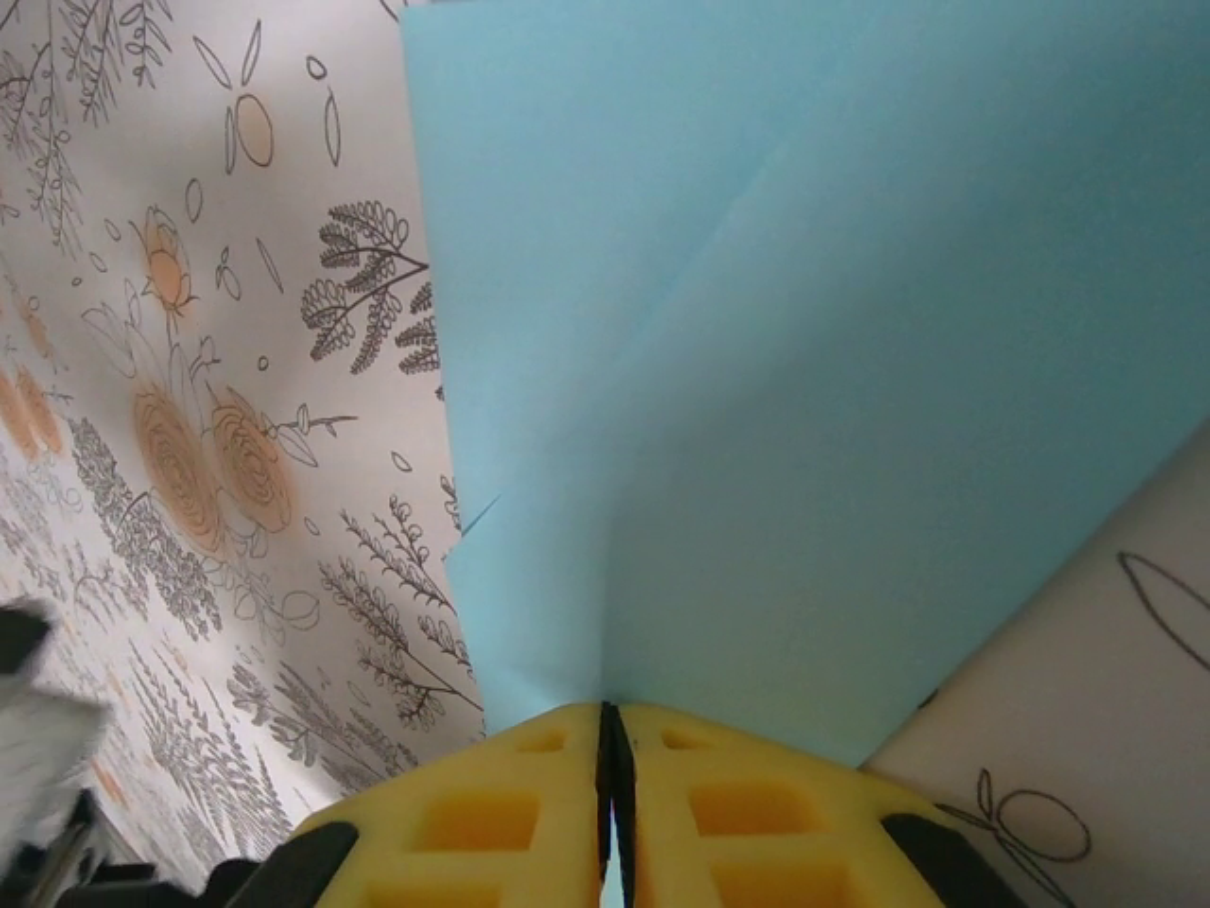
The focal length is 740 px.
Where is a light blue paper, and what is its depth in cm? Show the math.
Position in the image: (927, 350)
Opposite edges: (698, 250), (1076, 546)
Size in pixels = √((1076 - 698)² + (546 - 250)²) = 480 px
True size ≈ 3.7 cm
Distance from the camera = focal length · true size / size in pixels = 740 · 3.7 / 480 = 5.7 cm
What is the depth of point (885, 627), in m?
0.064
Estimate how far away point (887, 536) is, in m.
0.061
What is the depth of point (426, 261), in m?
0.086
